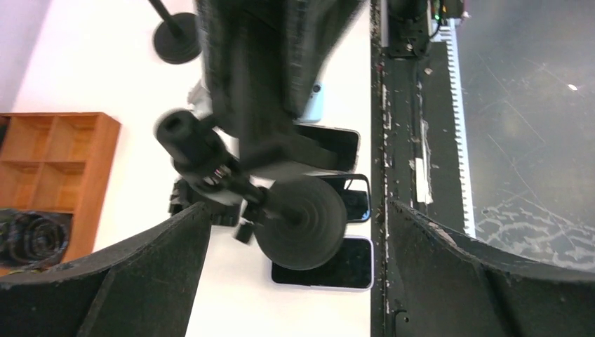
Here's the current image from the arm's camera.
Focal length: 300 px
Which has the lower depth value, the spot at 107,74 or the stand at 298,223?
the stand at 298,223

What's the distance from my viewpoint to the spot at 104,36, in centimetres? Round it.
63 cm

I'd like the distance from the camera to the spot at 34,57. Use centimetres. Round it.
63 cm

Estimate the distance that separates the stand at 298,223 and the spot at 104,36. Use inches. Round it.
23 in

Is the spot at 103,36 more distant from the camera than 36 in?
no

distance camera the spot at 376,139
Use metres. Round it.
0.50 m

